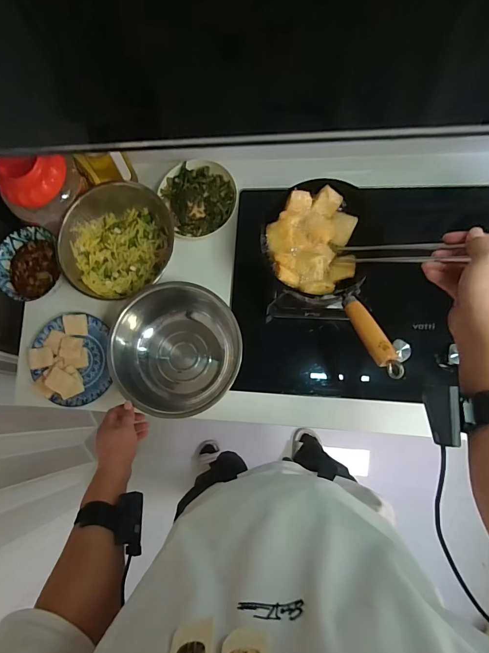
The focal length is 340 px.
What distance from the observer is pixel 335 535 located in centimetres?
32.4

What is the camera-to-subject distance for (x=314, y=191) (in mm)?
670

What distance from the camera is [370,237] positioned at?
1.426 meters

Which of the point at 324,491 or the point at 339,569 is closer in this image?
the point at 339,569

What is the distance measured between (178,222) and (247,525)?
672 mm

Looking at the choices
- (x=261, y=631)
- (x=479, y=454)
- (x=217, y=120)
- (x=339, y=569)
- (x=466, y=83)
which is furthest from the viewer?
(x=217, y=120)

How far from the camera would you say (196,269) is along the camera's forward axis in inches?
29.37

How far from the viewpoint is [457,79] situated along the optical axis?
0.971 feet

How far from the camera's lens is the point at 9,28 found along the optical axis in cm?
42.6

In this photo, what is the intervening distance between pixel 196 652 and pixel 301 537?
0.487 feet

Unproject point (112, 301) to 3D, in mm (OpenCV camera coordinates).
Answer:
(-307, -51, 773)

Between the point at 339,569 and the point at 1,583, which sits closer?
the point at 339,569

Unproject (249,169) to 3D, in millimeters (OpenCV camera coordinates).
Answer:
(2, -384, 956)

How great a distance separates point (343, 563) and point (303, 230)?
0.525 metres

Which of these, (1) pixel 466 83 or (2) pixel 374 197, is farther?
(2) pixel 374 197

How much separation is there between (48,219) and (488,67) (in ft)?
2.412

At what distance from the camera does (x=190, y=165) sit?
0.813 meters

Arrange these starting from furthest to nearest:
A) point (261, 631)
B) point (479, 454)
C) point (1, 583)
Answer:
point (1, 583)
point (479, 454)
point (261, 631)

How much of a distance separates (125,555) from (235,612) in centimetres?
26.2

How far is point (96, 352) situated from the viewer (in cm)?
73.2

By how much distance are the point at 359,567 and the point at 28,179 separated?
2.709 feet

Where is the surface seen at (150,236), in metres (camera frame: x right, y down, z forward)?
(-0.217, -0.192, 0.790)

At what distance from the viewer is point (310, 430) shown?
1455 millimetres
